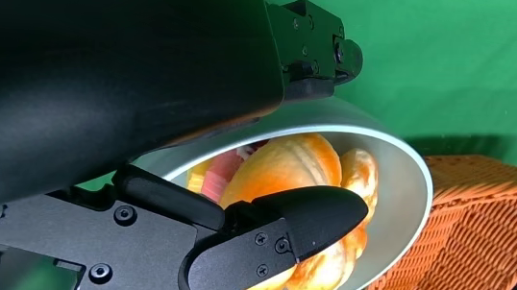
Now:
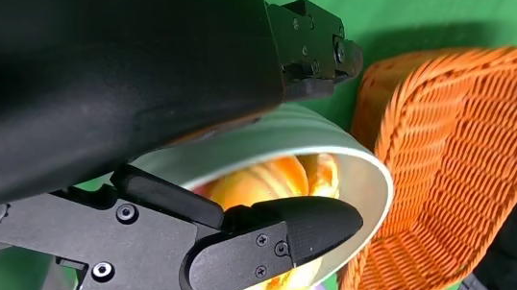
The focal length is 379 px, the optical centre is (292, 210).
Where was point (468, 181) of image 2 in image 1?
[468, 264]
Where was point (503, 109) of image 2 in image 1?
[507, 211]
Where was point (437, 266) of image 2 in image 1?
out of view
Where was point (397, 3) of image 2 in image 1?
[427, 118]
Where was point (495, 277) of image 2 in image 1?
out of view
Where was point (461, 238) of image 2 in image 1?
out of view
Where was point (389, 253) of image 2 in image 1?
out of view
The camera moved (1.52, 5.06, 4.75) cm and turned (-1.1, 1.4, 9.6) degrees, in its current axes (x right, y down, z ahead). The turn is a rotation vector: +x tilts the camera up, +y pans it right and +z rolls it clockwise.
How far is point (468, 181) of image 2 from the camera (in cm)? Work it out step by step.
In image 1: (468, 264)
Lens distortion: small
Without the rotation = (468, 264) rotated by (1.1, -1.4, -9.6) degrees = (462, 227)
Parallax in y = 227 - 181 = 46 px
Pixels from centre = 227 - 210 = 17 px
Depth = (focal length * move down - pixels from centre * move ahead) / parallax = (379 * 5.06 - 17 * 4.75) / 46 = (1917.74 - 80.75) / 46 = 1836.99 / 46 = 39.9 cm
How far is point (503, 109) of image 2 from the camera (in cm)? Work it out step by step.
In image 1: (507, 211)
Lens distortion: small
Without the rotation = (507, 211) rotated by (1.1, -1.4, -9.6) degrees = (492, 169)
Parallax in y = 169 - 109 = 60 px
Pixels from centre = 169 - 210 = -41 px
Depth = (focal length * move down - pixels from centre * move ahead) / parallax = (379 * 5.06 - (-41) * 4.75) / 60 = (1917.74 - (-194.75)) / 60 = 2112.49 / 60 = 35.2 cm
